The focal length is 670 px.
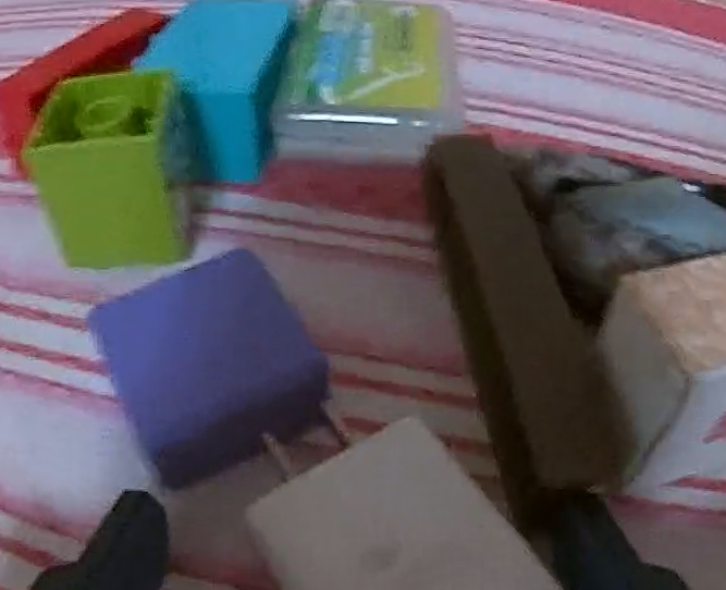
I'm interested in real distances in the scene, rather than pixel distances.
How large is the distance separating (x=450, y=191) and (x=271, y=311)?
51 mm

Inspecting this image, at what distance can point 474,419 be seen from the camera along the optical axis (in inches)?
5.48

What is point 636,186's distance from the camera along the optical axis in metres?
0.133

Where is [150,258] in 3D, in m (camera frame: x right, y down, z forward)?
(-0.053, -0.009, 0.159)

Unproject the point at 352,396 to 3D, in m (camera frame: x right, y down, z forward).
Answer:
(-0.002, 0.022, 0.142)

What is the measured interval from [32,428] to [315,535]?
0.240 ft

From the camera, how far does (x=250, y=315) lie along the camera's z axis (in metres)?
0.131

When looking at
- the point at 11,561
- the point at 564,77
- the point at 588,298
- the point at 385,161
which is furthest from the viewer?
the point at 564,77

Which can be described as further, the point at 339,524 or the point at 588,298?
the point at 588,298

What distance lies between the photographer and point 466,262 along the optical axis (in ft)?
0.462

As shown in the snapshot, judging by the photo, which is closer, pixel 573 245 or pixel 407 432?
pixel 407 432

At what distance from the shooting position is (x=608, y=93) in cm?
23.4

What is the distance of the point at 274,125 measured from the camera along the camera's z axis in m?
0.177

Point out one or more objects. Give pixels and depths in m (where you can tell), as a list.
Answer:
- clear green-labelled case [370, 78]
- red block [81, 50]: 0.181 m
- purple charger [212, 361]: 0.124 m
- white charger block [414, 579]: 0.097 m
- dark brown bar [523, 329]: 0.124 m
- blue block [229, 95]: 0.166 m

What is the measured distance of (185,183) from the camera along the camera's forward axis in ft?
0.541

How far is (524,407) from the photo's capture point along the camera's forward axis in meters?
0.113

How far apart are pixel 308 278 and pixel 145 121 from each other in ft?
0.182

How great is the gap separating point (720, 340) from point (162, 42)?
0.169 m
